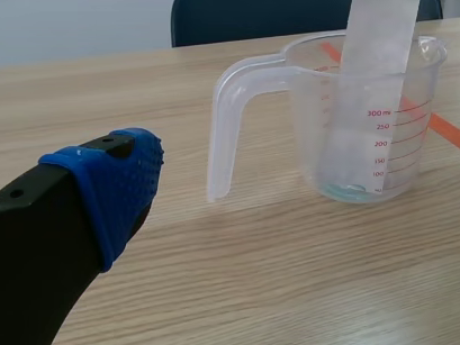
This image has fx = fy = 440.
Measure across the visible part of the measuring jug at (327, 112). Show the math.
Actual size ≈ 10.7 cm
Edge pixels: (326, 194), (328, 33)
Size in pixels = sqrt((328 - 326)^2 + (194 - 33)^2) = 161 px
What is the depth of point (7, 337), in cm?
6.5
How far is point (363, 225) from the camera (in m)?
0.255
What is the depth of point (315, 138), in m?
0.249
